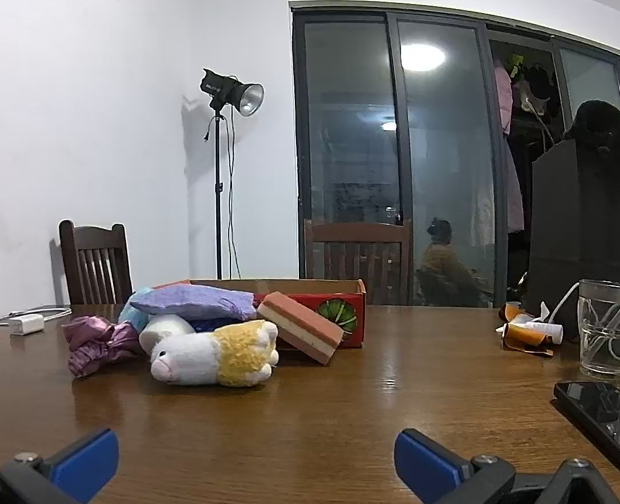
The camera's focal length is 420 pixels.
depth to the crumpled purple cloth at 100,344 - 0.4 m
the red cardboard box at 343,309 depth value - 0.5 m
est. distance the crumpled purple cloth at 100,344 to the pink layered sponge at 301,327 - 0.2 m
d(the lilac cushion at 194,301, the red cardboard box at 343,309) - 0.2 m
